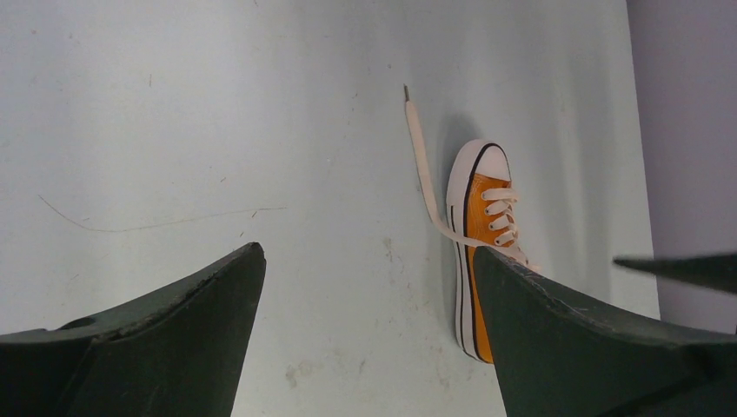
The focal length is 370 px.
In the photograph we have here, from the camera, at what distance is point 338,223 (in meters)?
0.356

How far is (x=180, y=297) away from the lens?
3.60 inches

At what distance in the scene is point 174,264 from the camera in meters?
0.281

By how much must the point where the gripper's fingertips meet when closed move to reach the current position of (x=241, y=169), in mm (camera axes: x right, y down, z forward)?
(-106, -51, 163)

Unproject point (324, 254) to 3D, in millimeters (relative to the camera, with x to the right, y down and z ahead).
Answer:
(-43, 42, 347)

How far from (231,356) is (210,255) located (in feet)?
0.645

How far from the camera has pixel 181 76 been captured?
29.2cm

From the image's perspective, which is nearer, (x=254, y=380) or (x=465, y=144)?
(x=254, y=380)

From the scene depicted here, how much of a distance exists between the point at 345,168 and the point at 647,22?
2.494 ft

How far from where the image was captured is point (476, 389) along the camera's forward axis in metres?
0.439

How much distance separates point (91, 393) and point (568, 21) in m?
0.732

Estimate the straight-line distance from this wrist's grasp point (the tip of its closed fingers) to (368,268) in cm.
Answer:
22.6

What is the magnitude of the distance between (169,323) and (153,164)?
0.778 feet

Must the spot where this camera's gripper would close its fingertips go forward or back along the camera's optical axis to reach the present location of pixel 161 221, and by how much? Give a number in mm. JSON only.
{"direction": "forward", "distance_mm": 129}

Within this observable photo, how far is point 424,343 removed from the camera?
0.402 meters

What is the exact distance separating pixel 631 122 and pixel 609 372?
31.10 inches

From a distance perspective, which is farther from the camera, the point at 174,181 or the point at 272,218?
the point at 272,218

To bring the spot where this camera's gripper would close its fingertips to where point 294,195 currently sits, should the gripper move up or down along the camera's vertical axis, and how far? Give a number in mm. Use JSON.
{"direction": "up", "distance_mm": 30}

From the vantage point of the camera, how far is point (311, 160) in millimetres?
346

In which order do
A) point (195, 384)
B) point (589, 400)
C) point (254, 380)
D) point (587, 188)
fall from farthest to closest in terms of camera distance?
1. point (587, 188)
2. point (254, 380)
3. point (195, 384)
4. point (589, 400)

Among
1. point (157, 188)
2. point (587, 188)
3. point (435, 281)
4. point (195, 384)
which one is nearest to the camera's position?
point (195, 384)

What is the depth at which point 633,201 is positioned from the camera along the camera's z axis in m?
0.675

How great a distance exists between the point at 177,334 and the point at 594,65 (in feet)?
2.456

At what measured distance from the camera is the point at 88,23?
26.3 cm

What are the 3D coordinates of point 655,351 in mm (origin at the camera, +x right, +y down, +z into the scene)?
(42, 21, 55)

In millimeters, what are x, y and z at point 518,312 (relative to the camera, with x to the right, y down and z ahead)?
(42, 29, 105)

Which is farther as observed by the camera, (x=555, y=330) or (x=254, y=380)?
(x=254, y=380)
